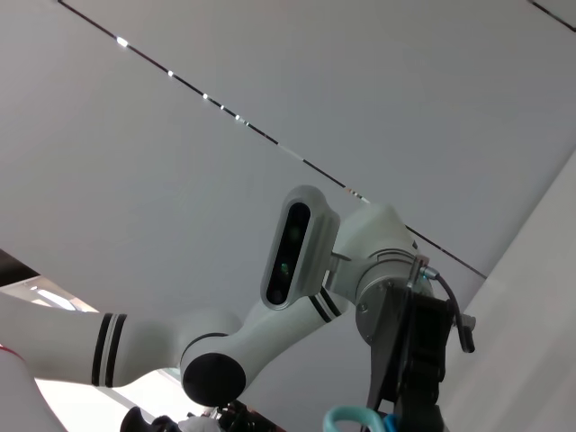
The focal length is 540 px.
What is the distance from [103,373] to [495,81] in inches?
28.38

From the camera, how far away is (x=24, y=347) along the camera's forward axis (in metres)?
0.60

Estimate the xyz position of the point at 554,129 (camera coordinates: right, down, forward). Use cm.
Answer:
(42.5, -14.4, 89.6)

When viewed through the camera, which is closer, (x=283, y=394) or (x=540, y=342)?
(x=540, y=342)

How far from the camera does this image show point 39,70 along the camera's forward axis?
3.010 feet

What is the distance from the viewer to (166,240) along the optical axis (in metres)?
0.94

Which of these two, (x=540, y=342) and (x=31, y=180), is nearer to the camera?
(x=540, y=342)

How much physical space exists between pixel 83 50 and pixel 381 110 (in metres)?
0.50

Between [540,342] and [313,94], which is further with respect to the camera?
[313,94]

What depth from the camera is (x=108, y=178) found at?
36.87 inches

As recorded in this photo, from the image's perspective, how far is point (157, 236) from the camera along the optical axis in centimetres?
94.3

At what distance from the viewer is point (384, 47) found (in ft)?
2.91

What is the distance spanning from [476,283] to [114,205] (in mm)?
634

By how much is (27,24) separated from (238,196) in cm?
44.7

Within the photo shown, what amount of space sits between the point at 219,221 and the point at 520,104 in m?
0.53

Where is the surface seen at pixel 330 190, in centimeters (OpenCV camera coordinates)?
(6.3, -4.6, 92.6)

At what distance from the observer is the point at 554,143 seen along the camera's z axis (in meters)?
0.90

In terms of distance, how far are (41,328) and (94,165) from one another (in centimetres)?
39.1

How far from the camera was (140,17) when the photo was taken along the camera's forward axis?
900 millimetres

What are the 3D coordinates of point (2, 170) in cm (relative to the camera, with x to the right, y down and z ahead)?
(-49.9, -8.0, 94.1)

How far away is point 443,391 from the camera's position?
0.80m
